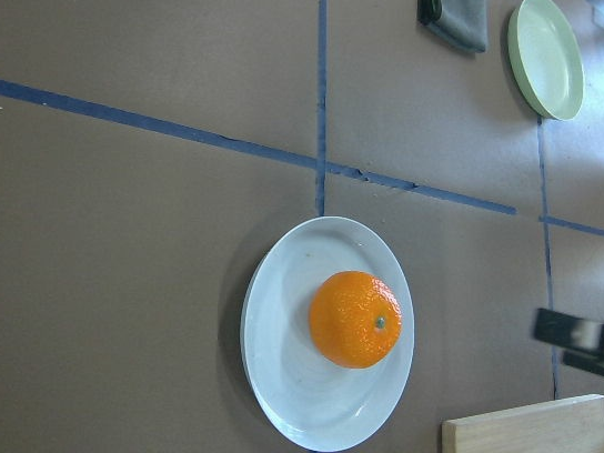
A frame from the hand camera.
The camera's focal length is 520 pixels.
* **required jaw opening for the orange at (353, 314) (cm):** 7.3
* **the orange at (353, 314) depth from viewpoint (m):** 0.398
